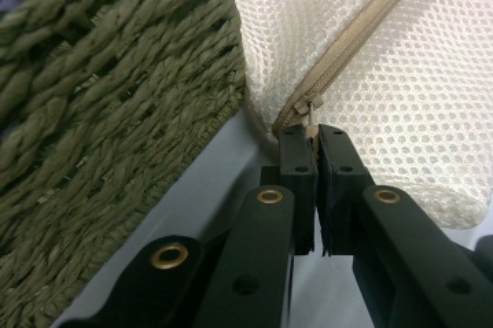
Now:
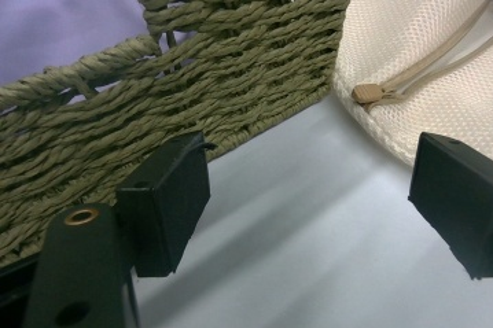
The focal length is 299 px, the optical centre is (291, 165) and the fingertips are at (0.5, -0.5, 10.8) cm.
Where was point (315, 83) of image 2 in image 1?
[220, 99]
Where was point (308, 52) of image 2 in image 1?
[189, 70]
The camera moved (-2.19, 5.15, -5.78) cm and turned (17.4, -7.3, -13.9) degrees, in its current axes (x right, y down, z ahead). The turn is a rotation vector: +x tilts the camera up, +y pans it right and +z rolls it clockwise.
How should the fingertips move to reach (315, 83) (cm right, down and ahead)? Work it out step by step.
Match in image 1: (220, 99)
Lens distortion: small
Without the rotation = (220, 99) rotated by (-17.4, 7.3, 13.9) degrees = (267, 181)
Shift in y = 181 - 83 = 98 px
Pixels from centre = 181 - 165 = 16 px
Depth = (focal length * move down - pixels from centre * move ahead) / shift = (299 * 5.15 - 16 * (-5.78)) / 98 = (1539.85 - (-92.48)) / 98 = 1632.33 / 98 = 16.7 cm
Right of the camera = (x - centre x) * depth / focal length = (315 - 291) * 16.7 / 299 = 1.3 cm
Down from the camera = (y - centre y) * depth / focal length = (83 - 165) * 16.7 / 299 = -4.6 cm
From the fingertips = (right, down, depth) - fingertips = (1.3, -4.6, 16.7) - (0.5, -0.5, 10.8) = (0.8, -4.1, 5.9) cm
Would the fingertips close on that exact spot? no
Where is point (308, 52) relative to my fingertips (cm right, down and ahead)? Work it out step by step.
Match in image 1: (189, 70)
Lens distortion: small
Without the rotation = (189, 70) rotated by (-17.4, 7.3, 13.9) degrees = (247, 149)
Shift in y = 149 - 52 = 97 px
Pixels from centre = 149 - 165 = -16 px
Depth = (focal length * move down - pixels from centre * move ahead) / shift = (299 * 5.15 - (-16) * (-5.78)) / 97 = (1539.85 - 92.48) / 97 = 1447.37 / 97 = 14.9 cm
Right of the camera = (x - centre x) * depth / focal length = (308 - 291) * 14.9 / 299 = 0.8 cm
Down from the camera = (y - centre y) * depth / focal length = (52 - 165) * 14.9 / 299 = -5.6 cm
From the fingertips = (right, down, depth) - fingertips = (0.8, -5.6, 14.9) - (0.5, -0.5, 10.8) = (0.3, -5.1, 4.1) cm
Would the fingertips close on that exact spot? no
